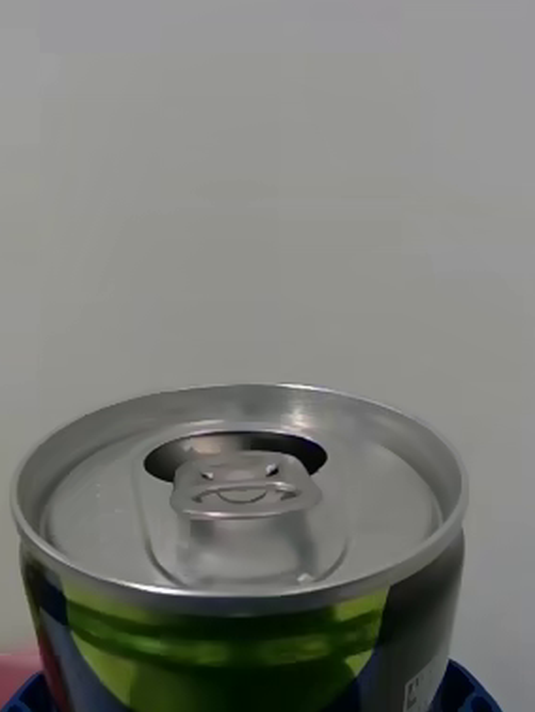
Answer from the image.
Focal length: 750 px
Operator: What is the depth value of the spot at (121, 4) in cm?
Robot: 25.8 centimeters
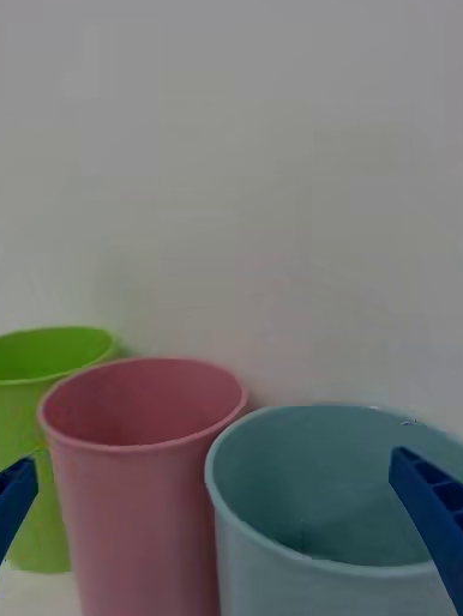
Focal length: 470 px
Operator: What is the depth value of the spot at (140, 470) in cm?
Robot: 29.8 centimeters
